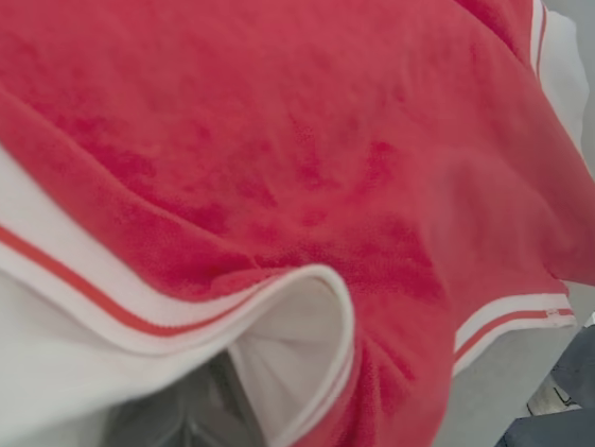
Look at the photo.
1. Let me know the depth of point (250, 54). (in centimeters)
14.5
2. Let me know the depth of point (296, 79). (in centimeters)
15.6
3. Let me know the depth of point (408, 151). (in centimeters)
18.1
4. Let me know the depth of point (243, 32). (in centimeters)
14.5
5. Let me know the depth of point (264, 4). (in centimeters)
15.4
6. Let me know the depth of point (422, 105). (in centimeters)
19.7
